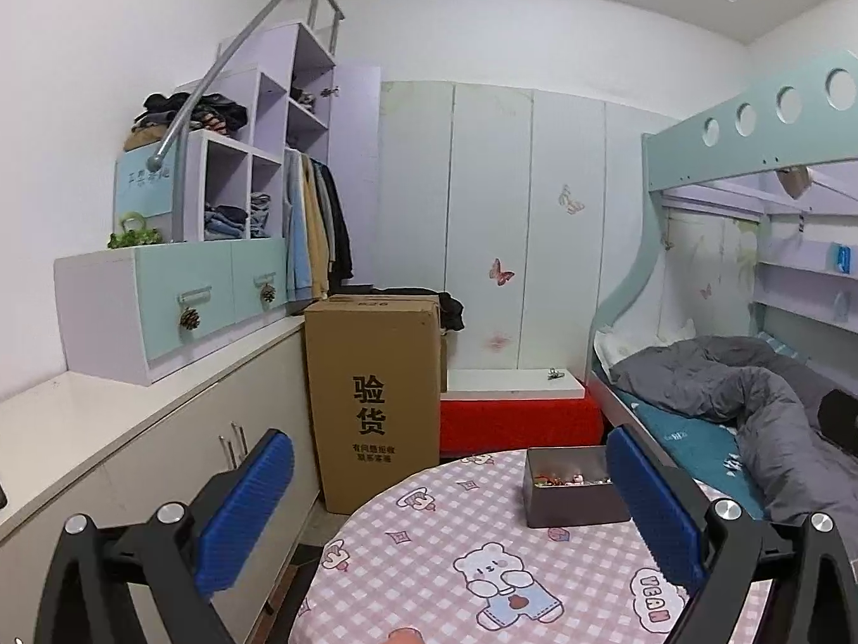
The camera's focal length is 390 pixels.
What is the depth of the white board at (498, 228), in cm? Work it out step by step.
True size ≈ 38.6 cm
Endpoints: (448, 226), (527, 230)
Apparent size = √((527 - 448)² + (230 - 226)²) = 79 px
Distance from the camera = focal length · true size / apparent size = 390 · 38.6 / 79 = 190.6 cm
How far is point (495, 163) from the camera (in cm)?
179.5
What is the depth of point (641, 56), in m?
1.66
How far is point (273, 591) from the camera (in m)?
0.90
